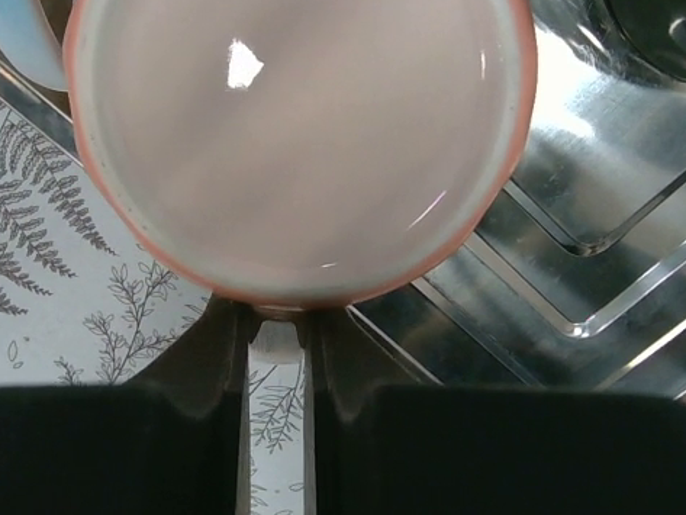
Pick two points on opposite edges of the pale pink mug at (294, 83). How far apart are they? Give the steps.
Physical span: about 7.7 cm
Edge pixels: (70, 83), (534, 83)
Span in pixels = 534 - 70 = 464 px
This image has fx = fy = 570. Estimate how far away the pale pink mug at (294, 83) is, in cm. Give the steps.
Distance = focal length * physical span / span in pixels = 570 * 7.7 / 464 = 9.5 cm
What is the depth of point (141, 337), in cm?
21.1
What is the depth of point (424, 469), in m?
0.033
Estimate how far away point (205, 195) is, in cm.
9.9
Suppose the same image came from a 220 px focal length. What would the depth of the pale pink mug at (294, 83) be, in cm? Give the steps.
Distance = focal length * physical span / span in pixels = 220 * 7.7 / 464 = 3.7 cm
